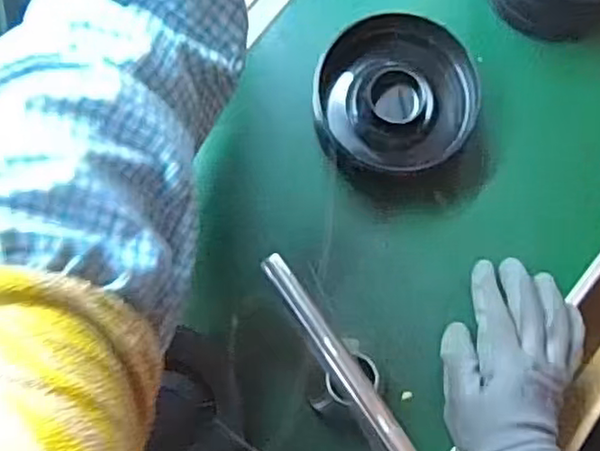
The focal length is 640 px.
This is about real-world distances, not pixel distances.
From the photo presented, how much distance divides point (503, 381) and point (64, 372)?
0.33 m

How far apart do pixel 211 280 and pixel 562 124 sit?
319mm

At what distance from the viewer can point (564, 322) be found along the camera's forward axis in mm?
481

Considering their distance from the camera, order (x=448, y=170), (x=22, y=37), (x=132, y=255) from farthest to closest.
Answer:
(x=448, y=170) > (x=22, y=37) > (x=132, y=255)

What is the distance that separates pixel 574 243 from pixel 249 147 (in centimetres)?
27.4

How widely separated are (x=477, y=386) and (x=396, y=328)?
0.08m

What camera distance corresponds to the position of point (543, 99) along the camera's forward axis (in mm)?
562

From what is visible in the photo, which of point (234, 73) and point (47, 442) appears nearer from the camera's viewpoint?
point (47, 442)

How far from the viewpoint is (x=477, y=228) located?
51.9 cm

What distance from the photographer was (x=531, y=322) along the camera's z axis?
0.47 m

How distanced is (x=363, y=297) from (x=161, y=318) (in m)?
0.23

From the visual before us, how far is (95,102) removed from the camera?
0.951 ft

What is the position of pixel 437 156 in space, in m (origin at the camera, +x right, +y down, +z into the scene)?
(0.105, -0.049, 0.508)

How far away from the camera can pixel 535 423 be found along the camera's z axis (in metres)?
0.44

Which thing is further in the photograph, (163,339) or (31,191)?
(163,339)

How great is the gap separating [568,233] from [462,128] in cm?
12.3

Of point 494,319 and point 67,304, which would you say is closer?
point 67,304

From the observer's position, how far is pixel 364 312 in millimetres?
500

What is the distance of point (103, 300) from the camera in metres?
0.26

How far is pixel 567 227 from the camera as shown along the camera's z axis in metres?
0.53

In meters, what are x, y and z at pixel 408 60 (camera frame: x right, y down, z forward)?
(0.082, -0.121, 0.516)

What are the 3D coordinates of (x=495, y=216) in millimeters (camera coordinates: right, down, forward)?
(156, -5, 524)

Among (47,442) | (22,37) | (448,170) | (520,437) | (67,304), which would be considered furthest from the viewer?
(448,170)
